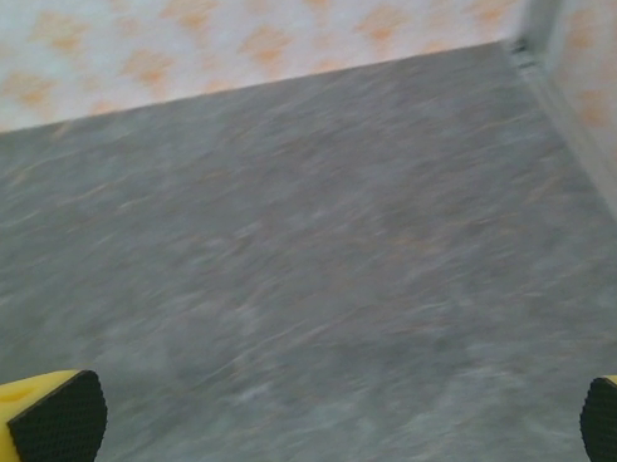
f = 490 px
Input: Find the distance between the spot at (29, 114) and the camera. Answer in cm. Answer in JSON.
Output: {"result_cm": 60.6}
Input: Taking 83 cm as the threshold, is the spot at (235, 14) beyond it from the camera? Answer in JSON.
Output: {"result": false}
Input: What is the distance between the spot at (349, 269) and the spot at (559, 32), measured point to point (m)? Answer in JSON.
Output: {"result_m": 0.415}
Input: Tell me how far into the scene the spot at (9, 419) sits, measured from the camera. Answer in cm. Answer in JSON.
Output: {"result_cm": 7.5}
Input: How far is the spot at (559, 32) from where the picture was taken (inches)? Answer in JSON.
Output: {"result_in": 22.8}
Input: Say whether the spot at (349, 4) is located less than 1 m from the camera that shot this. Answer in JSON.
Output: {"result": true}
